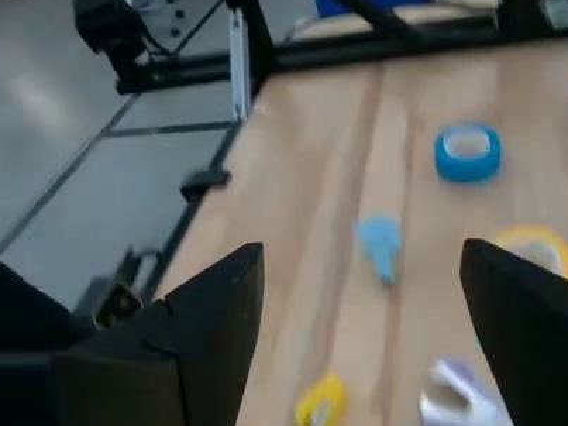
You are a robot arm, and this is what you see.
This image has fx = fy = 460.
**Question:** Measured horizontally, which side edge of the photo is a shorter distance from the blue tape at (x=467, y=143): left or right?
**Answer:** right

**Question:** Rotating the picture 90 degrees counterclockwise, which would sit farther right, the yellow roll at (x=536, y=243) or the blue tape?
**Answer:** the yellow roll

